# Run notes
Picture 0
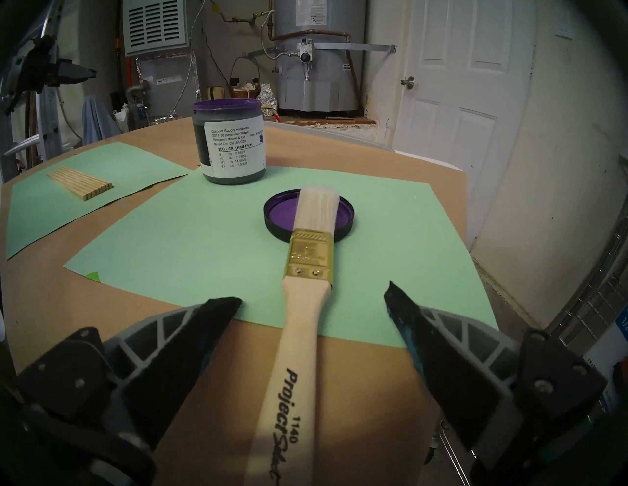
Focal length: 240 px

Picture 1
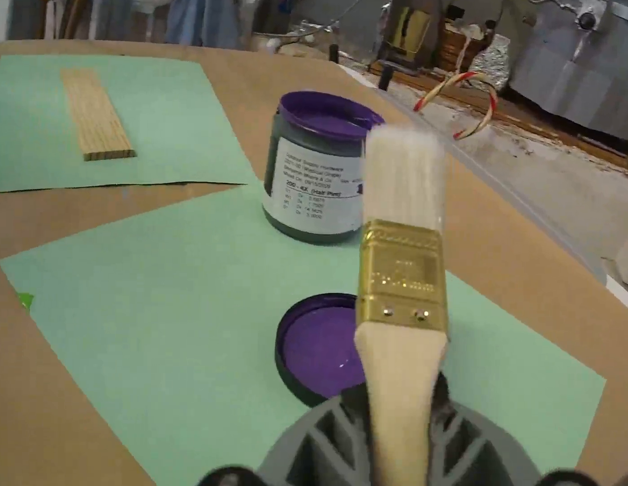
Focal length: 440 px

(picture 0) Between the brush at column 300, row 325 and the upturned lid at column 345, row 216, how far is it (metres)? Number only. 0.108
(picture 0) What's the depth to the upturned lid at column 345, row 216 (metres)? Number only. 0.192
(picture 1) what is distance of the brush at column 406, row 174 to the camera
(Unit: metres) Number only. 0.155
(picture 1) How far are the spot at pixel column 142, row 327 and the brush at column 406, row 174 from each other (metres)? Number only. 0.144
